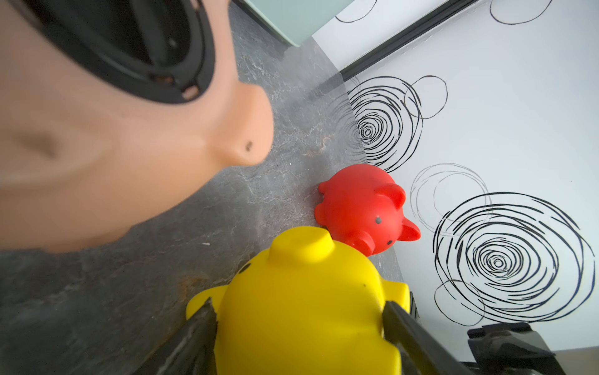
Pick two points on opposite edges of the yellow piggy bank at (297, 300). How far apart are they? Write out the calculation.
True span ≈ 12.3 cm
Endpoints: (190, 300), (409, 300)
Apparent span = 409 - 190 = 219 px
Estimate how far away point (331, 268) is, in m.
0.098
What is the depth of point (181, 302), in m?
0.122
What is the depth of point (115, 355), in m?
0.094
